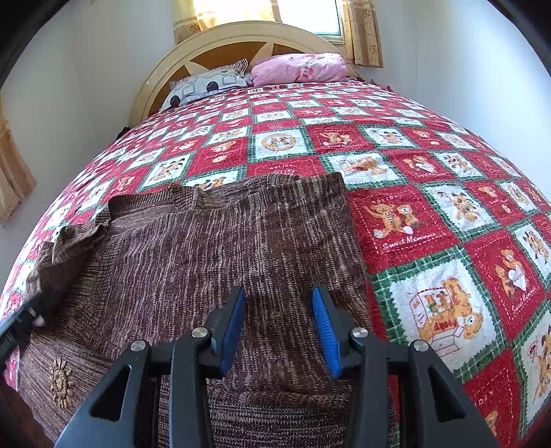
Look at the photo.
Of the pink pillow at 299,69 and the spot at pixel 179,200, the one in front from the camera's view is the spot at pixel 179,200.
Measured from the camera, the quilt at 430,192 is 0.17m away.
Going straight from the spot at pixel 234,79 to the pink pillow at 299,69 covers 0.39m.
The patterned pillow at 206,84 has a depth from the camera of 0.99m.
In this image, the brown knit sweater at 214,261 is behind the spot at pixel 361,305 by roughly 0.04m.
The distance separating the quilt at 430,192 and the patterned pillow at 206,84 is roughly 1.33m.
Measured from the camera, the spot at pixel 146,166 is 0.33m away.
